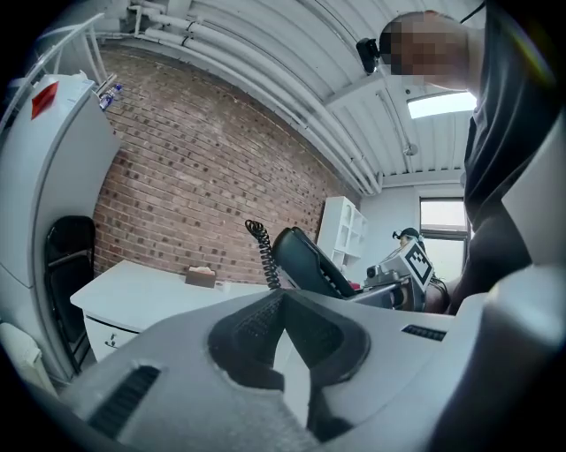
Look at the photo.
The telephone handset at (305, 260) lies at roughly 15.4 cm from the camera.
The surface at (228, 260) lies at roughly 107.2 cm from the camera.
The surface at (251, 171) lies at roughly 118.2 cm from the camera.
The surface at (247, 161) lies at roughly 114.9 cm from the camera.
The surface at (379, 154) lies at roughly 181.8 cm from the camera.
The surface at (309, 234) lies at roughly 165.1 cm from the camera.
